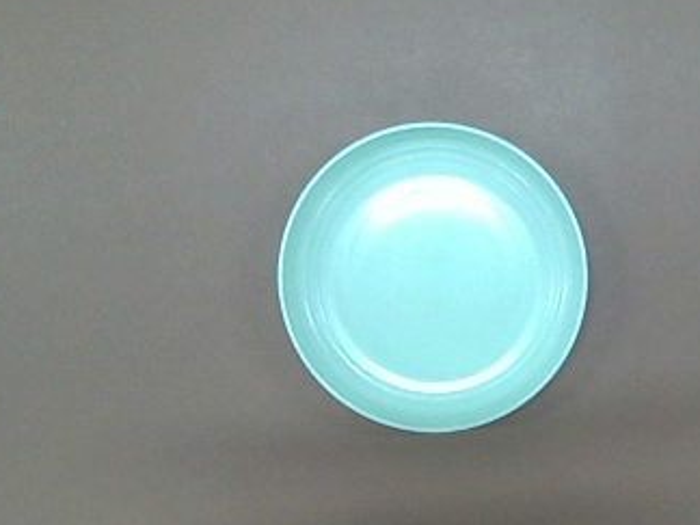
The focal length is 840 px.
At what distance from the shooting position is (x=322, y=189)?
55.0 centimetres

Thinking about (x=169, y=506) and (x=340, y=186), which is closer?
(x=340, y=186)

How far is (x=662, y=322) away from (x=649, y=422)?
0.07m

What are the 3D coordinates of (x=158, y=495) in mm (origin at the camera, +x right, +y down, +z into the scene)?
(-133, 163, 591)

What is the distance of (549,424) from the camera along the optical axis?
1.805ft

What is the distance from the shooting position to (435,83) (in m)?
0.56

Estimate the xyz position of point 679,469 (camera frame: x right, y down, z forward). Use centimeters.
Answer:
(22.4, 14.1, 53.7)

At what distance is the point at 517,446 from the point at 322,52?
0.948 ft

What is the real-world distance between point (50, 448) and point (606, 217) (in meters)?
0.41

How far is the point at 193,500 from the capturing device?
1.926 feet

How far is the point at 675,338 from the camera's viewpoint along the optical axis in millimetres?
537

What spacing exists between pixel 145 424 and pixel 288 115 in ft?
0.76

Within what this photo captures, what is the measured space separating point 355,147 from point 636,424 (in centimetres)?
26.0

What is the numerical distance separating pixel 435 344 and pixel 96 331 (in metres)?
0.23

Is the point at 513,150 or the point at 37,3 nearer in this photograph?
the point at 513,150

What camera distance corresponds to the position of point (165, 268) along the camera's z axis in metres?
0.59

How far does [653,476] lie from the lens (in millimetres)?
540

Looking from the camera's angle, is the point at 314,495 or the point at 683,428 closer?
the point at 683,428

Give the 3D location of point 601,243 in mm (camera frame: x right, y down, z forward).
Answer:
(166, -13, 543)

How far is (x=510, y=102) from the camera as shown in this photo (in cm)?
55.0

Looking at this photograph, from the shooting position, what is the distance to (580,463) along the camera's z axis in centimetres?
54.7
